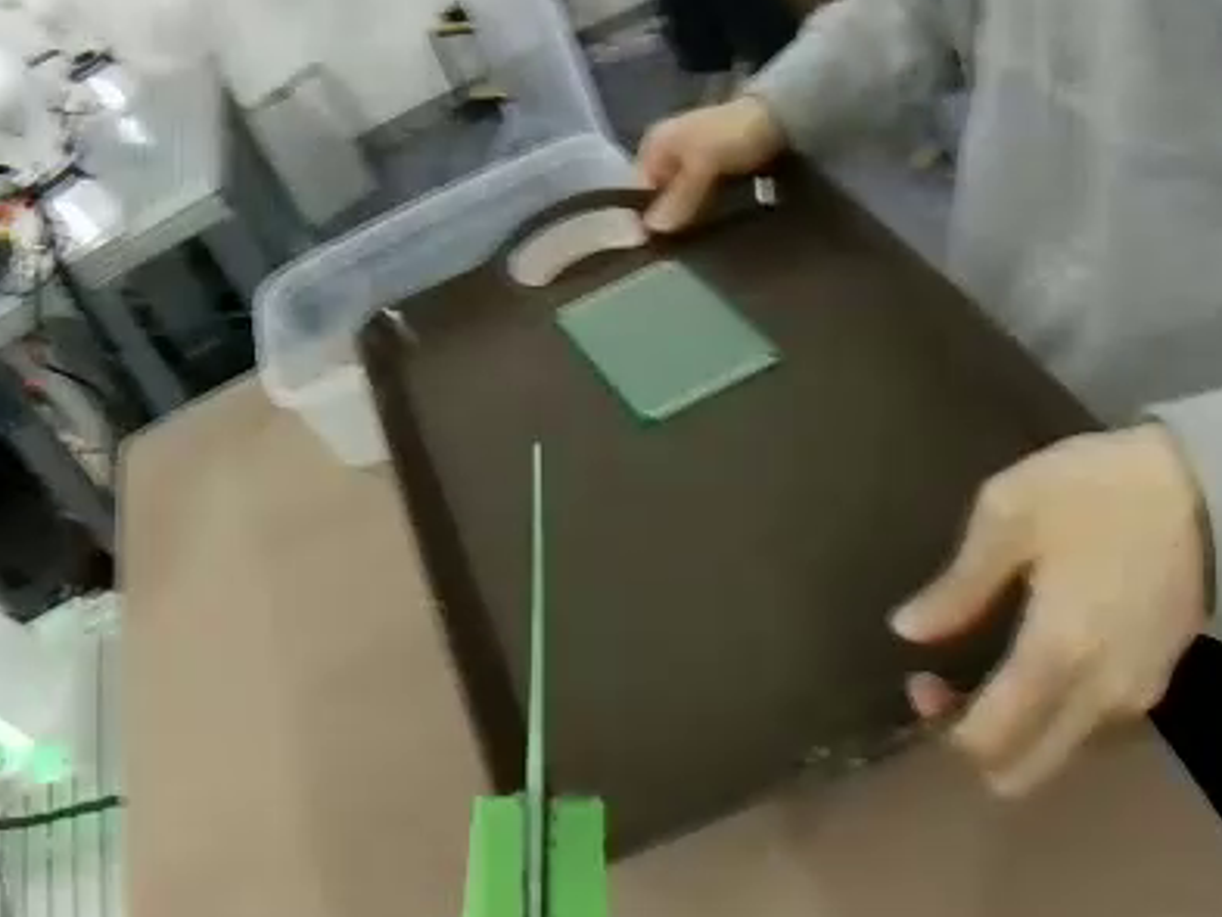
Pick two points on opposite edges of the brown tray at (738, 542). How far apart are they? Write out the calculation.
Physical size ~ 29.4 cm
Opposite edges: (432, 592), (1060, 392)
Size in pixels = sqrt((1060 - 432)**2 + (592 - 392)**2) = 659 px
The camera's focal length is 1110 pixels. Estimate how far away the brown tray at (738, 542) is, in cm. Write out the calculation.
Distance from the camera = focal length * physical size / size in pixels = 1110 * 29.4 / 659 = 49.5 cm
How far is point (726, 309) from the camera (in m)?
0.577
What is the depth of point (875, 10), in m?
0.588
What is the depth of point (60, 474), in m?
2.104
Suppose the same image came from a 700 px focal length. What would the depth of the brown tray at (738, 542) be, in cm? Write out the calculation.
Distance from the camera = focal length * physical size / size in pixels = 700 * 29.4 / 659 = 31.2 cm
